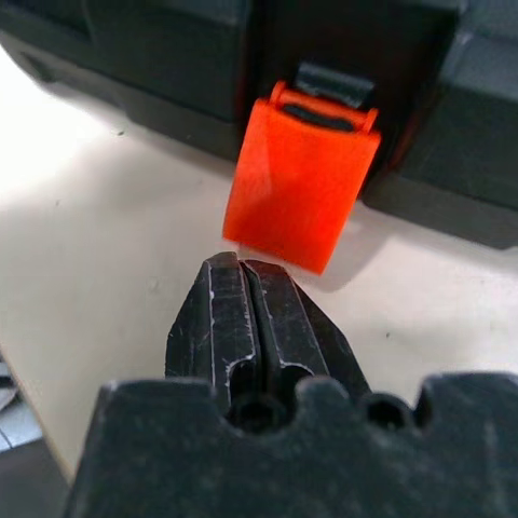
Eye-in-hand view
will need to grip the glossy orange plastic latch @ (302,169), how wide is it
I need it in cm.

I'd say 2.8 centimetres.

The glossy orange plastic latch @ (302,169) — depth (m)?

Roughly 0.094 metres.

